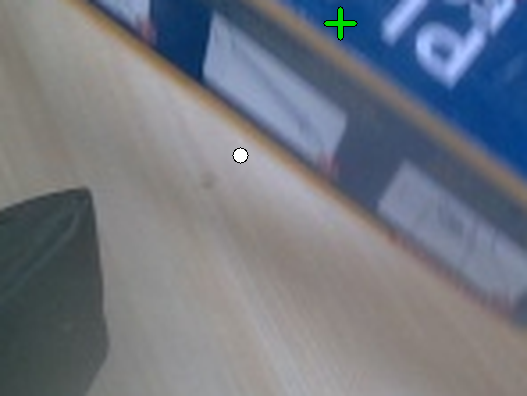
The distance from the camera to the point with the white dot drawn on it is 0.299 metres.
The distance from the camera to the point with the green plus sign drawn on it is 0.145 metres.
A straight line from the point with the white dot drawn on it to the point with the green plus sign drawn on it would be 0.156 metres long.
